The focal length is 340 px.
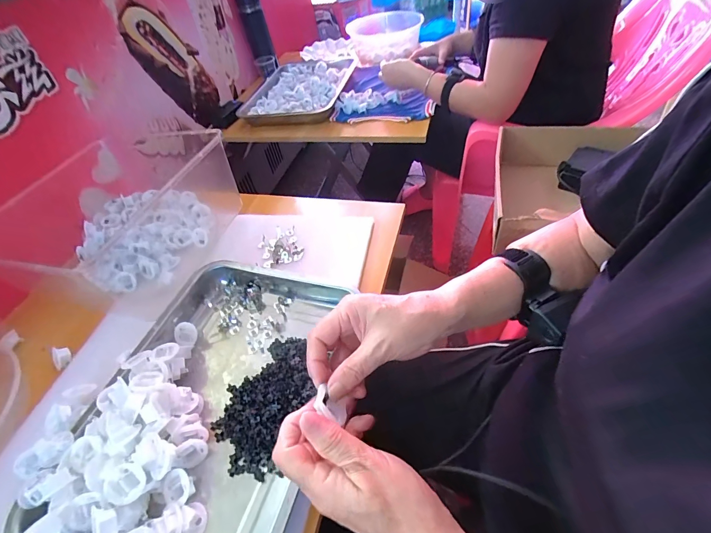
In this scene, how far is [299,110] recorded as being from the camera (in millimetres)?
821

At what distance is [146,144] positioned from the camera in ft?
2.495

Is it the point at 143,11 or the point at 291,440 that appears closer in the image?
the point at 291,440

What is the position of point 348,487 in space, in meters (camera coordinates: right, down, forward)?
(-0.005, 0.153, 0.232)

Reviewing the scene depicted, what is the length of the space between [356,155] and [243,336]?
3.503 feet

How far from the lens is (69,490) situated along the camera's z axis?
0.328m

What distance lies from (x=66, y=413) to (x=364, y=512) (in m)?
0.390

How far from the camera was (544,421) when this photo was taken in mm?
327

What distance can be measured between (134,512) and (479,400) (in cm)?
39.7

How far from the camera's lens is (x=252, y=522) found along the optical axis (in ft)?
1.093

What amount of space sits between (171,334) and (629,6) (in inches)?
47.70

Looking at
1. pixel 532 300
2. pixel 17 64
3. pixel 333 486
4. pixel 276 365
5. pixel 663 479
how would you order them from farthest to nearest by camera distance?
1. pixel 17 64
2. pixel 276 365
3. pixel 532 300
4. pixel 333 486
5. pixel 663 479

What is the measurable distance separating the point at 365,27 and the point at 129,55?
0.639m

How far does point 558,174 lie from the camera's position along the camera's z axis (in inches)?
24.66

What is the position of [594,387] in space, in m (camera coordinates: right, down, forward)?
(0.149, 0.075, 0.209)

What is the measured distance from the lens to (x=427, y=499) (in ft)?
0.764

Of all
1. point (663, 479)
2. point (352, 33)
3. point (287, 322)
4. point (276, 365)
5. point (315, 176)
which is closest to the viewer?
point (663, 479)

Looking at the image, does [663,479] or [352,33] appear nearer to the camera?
[663,479]

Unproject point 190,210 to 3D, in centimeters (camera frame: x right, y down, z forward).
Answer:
(-31.7, -10.7, 64.4)

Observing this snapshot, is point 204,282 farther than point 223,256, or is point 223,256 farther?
point 223,256

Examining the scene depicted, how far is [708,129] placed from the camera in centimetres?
18.9

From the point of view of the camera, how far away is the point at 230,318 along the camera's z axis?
0.490m

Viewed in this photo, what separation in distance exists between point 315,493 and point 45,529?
0.277 m
